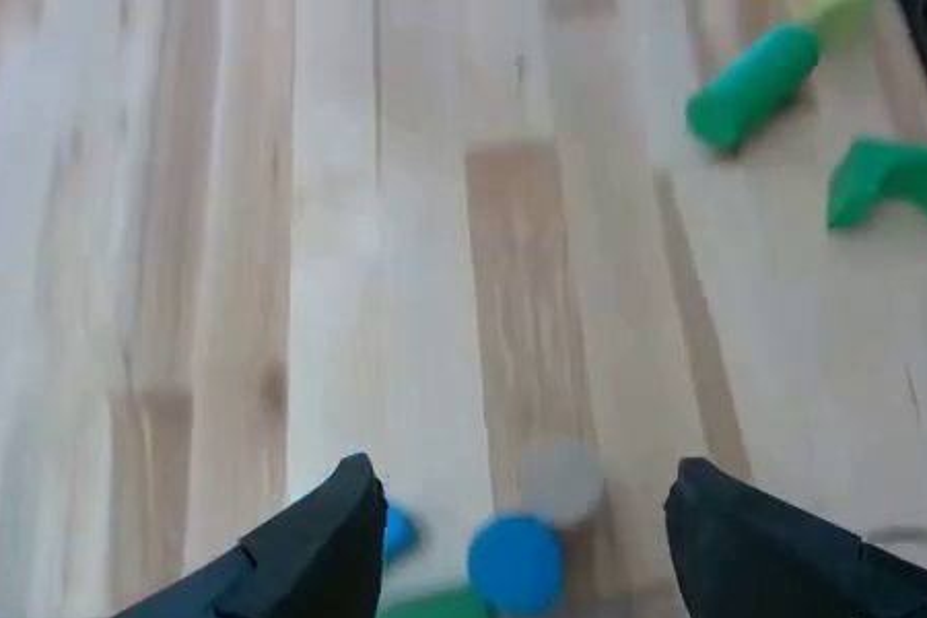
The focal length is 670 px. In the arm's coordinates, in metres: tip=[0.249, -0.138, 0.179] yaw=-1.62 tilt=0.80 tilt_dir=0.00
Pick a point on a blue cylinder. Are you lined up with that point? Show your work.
Blue cylinder: at (516, 561)
Where the gripper would land if it went straight down: (513, 589)
Error right in the image ≈ 0.002 m
Error up in the image ≈ 0.008 m
Image right, in the arm's axes = (cos(yaw), sin(yaw)) = (cos(-1.62), sin(-1.62)) = (-0.049, -0.999)
Image up, in the arm's axes = (-sin(yaw), cos(yaw)) = (0.999, -0.049)
Move = error right × image right + error up × image up = 0.002 × (-0.049, -0.999) + 0.008 × (0.999, -0.049) = (0.008, -0.002) m
New position = tip + move = (0.249, -0.138) + (0.008, -0.002) = (0.257, -0.140) m
Distance to move = √(0.008² + (-0.002)²) = 0.008 m
Lined up (within 0.02 m)? 0.008 < 0.02, so yes
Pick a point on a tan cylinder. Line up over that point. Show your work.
Tan cylinder: at (563, 485)
Where the gripper would land if it went straight down: (513, 589)
Error right in the image ≈ 0.017 m
Error up in the image ≈ 0.032 m
Image right, in the arm's axes = (cos(yaw), sin(yaw)) = (cos(-1.62), sin(-1.62)) = (-0.049, -0.999)
Image up, in the arm's axes = (-sin(yaw), cos(yaw)) = (0.999, -0.049)
Move = error right × image right + error up × image up = 0.017 × (-0.049, -0.999) + 0.032 × (0.999, -0.049) = (0.031, -0.019) m
New position = tip + move = (0.249, -0.138) + (0.031, -0.019) = (0.280, -0.157) m
Distance to move = √(0.031² + (-0.019)²) = 0.036 m
Lined up before the move (within 0.02 m)? 0.036 ≥ 0.02, so no
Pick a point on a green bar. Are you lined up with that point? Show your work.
Green bar: at (423, 616)
Where the gripper would land if it went straight down: (513, 589)
Error right in the image ≈ -0.033 m
Error up in the image ≈ -0.003 m
Image right, in the arm's axes = (cos(yaw), sin(yaw)) = (cos(-1.62), sin(-1.62)) = (-0.049, -0.999)
Image up, in the arm's axes = (-sin(yaw), cos(yaw)) = (0.999, -0.049)
Move = error right × image right + error up × image up = -0.033 × (-0.049, -0.999) + (-0.003) × (0.999, -0.049) = (-0.001, 0.033) m
New position = tip + move = (0.249, -0.138) + (-0.001, 0.033) = (0.248, -0.105) m
Distance to move = √((-0.001)² + 0.033²) = 0.033 m
Lined up (within 0.02 m)? 0.033 ≥ 0.02, so no
